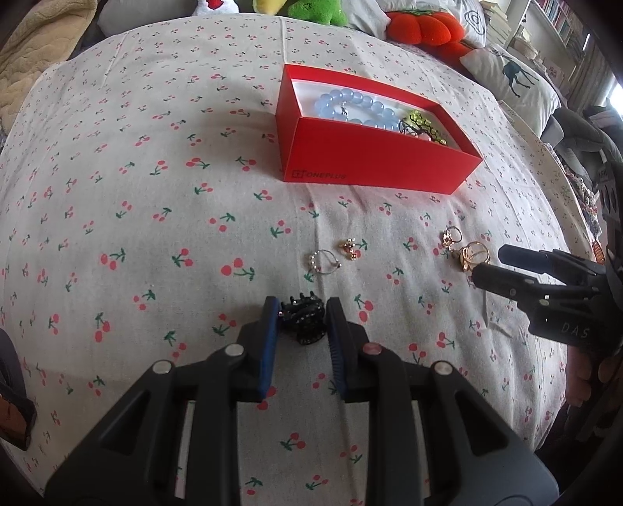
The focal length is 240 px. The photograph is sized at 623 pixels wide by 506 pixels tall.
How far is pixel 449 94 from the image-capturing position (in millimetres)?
355

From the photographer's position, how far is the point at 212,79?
0.209 m

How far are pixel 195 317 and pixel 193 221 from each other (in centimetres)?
5.6

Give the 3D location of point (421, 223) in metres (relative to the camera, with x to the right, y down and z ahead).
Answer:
(0.096, -0.018, 0.175)

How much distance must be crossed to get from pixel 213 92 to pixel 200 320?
0.723 ft

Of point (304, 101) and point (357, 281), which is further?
point (304, 101)

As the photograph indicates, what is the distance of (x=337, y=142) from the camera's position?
0.140m

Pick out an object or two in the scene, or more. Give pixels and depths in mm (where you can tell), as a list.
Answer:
- red box (374,162): 160 mm
- green bead bracelet (426,123)
- bed sheet (135,202): 129 mm
- small gold earring (348,248): 150 mm
- pale blue bead bracelet (356,105)

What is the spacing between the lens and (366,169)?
16.5 cm

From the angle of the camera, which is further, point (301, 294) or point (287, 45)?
point (287, 45)

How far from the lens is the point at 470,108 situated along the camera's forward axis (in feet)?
1.187

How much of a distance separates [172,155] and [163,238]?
7.1cm

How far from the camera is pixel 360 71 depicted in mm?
287

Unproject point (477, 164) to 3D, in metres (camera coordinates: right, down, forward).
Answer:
(0.163, -0.075, 0.167)

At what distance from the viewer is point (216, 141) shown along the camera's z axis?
6.52 inches

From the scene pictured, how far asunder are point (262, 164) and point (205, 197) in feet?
0.163

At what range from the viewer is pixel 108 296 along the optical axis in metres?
0.102
